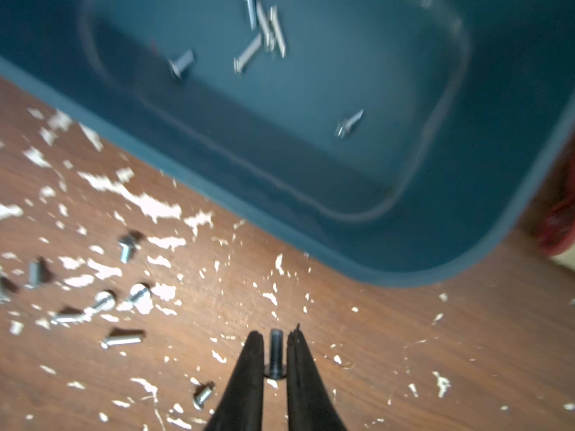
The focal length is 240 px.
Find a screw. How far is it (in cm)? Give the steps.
Position in the image: (240, 61)
Edges: (234, 70), (260, 34)
Size in pixels = √((260 - 234)² + (70 - 34)²) = 44 px
True size ≈ 2.6 cm
Depth = focal length × true size / size in pixels = 240 × 2.6 / 44 = 14.2 cm
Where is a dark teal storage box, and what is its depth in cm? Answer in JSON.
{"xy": [473, 79], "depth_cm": 14.2}
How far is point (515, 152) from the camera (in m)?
0.100
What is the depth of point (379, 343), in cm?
16.7
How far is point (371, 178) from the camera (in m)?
0.155
